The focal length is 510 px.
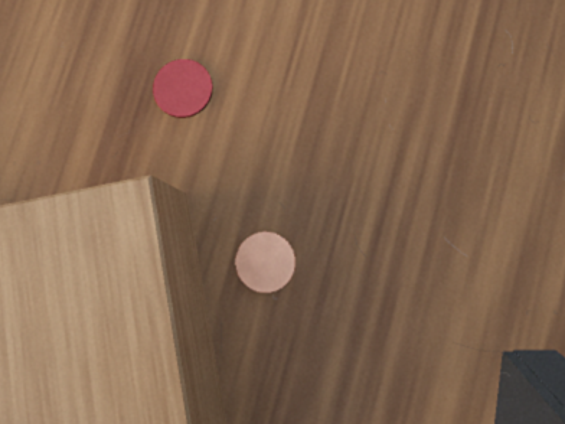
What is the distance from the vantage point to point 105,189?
130mm

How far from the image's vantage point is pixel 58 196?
0.130 metres

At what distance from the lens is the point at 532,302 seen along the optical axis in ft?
0.571

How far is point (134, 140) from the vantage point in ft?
0.592

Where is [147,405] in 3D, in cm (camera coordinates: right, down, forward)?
(-3.3, 4.7, 12.6)

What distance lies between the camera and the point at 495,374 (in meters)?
0.173

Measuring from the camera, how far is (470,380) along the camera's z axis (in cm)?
17.3

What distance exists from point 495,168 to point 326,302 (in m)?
0.073

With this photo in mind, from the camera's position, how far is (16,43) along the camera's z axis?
18.4cm

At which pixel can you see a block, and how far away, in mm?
(103, 359), 127 mm

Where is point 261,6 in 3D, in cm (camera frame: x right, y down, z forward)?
(-0.8, -7.6, 18.3)

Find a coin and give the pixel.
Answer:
(182, 88)

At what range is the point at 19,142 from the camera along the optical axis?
18.1 cm
